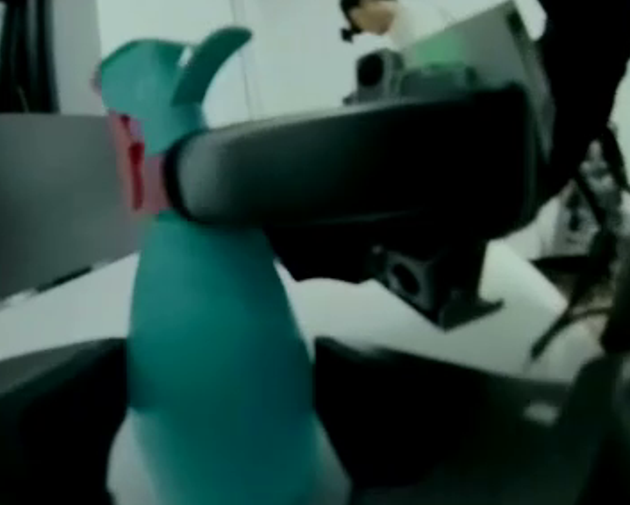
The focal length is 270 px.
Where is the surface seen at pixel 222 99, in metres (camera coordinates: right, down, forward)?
(-0.403, -0.730, 1.093)

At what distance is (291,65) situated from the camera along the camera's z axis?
5.074 feet

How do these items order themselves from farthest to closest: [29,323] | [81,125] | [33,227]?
[81,125] > [33,227] > [29,323]

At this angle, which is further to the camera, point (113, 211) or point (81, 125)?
point (113, 211)

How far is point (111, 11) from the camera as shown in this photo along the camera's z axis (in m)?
0.399

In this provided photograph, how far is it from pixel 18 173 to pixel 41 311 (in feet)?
0.586

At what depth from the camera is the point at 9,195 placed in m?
0.178

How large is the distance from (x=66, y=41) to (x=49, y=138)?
1.893 ft

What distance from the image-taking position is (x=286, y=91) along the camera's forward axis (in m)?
1.614

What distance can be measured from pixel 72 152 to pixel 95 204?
0.087 m

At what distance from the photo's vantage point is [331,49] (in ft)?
4.860

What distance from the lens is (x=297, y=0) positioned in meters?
1.376

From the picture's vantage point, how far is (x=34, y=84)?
397 millimetres

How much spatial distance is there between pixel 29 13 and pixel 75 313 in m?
0.960

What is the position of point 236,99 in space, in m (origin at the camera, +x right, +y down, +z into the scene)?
(-0.382, -0.829, 1.265)

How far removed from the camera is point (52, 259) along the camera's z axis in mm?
247

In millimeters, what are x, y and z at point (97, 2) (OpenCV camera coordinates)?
(-499, -640, 349)

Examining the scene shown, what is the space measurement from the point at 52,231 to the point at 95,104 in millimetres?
459

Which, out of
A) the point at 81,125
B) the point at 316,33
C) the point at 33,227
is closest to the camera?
the point at 33,227

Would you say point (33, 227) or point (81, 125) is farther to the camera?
point (81, 125)

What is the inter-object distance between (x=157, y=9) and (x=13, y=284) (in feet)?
3.201

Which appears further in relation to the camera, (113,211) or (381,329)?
(113,211)

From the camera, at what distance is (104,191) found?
318mm
